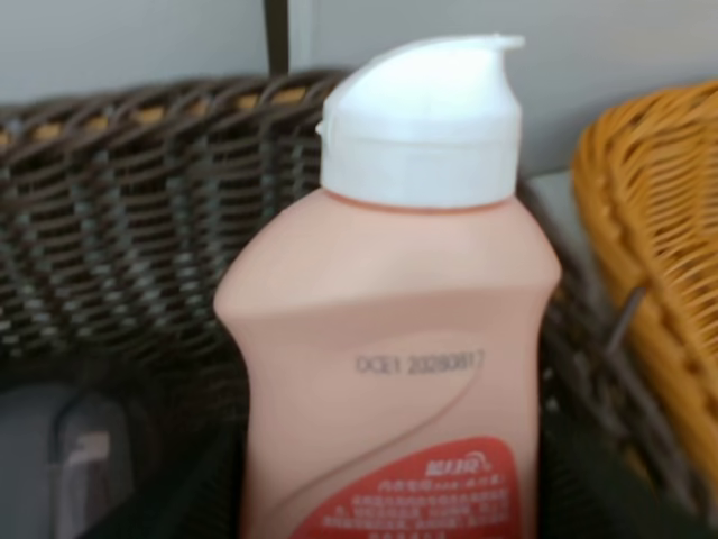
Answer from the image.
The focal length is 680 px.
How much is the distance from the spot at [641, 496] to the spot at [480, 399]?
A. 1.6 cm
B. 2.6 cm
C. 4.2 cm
B.
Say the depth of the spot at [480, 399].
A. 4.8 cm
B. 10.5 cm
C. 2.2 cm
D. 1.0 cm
B.
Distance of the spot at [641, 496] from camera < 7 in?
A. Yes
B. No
A.
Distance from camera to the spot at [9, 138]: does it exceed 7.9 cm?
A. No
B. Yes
B.
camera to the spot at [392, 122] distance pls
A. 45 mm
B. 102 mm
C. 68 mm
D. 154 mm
B.
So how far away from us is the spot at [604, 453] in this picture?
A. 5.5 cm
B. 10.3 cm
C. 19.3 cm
B.
